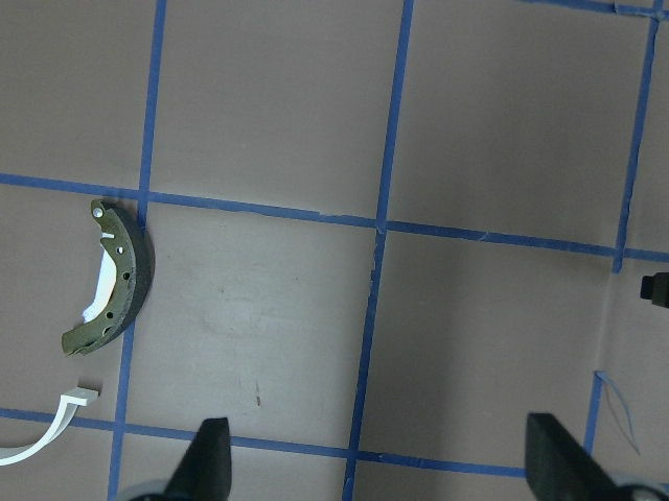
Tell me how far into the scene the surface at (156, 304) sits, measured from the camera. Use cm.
about 48.9 centimeters
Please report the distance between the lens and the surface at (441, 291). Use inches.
about 19.3 inches
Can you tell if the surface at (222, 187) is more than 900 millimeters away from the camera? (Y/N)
N
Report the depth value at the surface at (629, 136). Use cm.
about 48.1 centimeters
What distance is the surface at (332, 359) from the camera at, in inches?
about 19.4 inches
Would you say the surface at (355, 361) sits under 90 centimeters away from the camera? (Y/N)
Y
